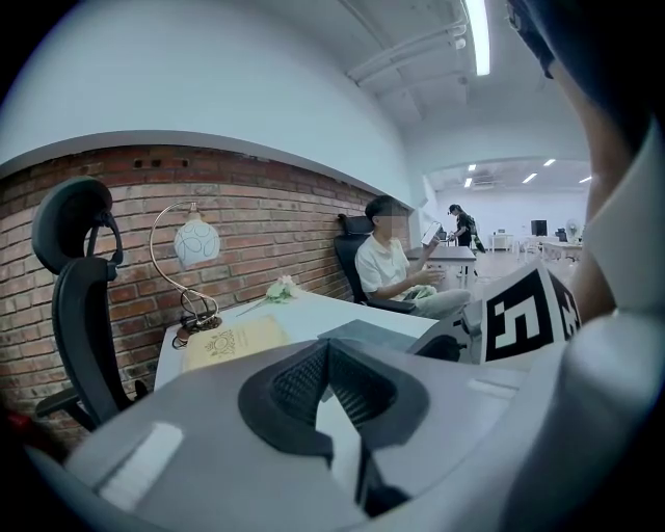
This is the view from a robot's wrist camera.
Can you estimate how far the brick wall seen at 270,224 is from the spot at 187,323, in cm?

55.2

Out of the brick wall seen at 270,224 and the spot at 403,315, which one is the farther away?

brick wall seen at 270,224

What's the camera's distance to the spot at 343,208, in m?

1.185

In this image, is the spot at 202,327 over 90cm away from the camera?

no

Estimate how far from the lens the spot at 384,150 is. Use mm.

1598

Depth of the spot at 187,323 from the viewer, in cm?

37.5

